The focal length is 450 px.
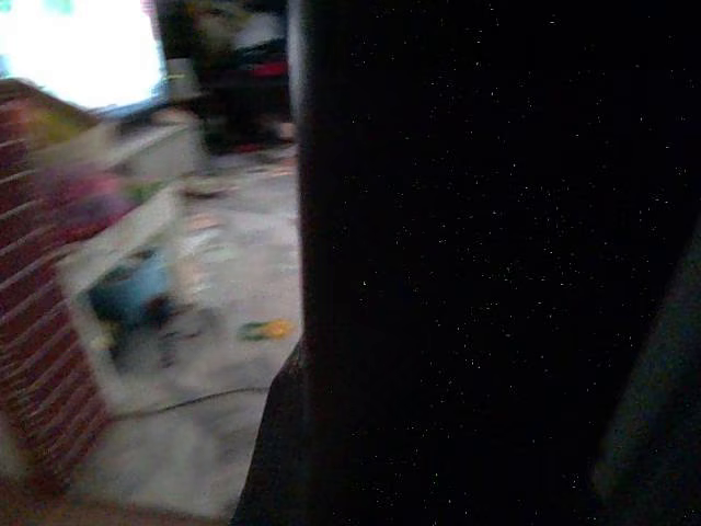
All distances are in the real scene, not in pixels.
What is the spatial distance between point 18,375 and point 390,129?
2.977ft

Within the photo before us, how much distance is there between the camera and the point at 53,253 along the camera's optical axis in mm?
779

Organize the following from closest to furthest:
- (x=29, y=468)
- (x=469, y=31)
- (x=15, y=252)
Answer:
1. (x=469, y=31)
2. (x=15, y=252)
3. (x=29, y=468)

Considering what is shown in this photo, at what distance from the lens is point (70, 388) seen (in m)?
0.865

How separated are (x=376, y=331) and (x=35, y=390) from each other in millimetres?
933

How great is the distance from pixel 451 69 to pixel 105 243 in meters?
1.053

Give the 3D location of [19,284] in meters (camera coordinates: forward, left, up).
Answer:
(0.718, 0.525, -0.039)

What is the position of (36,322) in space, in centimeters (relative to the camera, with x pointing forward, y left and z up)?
(76.5, 53.0, -10.7)

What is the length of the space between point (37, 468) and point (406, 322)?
106.1cm

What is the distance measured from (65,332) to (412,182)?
3.143ft

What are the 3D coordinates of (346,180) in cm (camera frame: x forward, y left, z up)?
(5.0, 0.0, 0.9)

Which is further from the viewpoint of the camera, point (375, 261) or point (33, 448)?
point (33, 448)

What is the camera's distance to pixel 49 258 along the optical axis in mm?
775

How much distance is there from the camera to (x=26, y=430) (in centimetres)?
79.2

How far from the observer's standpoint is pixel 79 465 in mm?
918

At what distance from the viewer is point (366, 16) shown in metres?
0.045

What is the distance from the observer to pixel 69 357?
851 mm

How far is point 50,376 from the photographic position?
0.813 meters

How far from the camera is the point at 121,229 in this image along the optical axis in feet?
3.285

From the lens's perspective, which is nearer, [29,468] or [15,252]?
[15,252]

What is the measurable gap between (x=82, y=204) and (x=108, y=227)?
0.234 feet

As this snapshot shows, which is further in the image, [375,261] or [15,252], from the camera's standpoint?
[15,252]

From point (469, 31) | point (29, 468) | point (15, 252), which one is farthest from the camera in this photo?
point (29, 468)
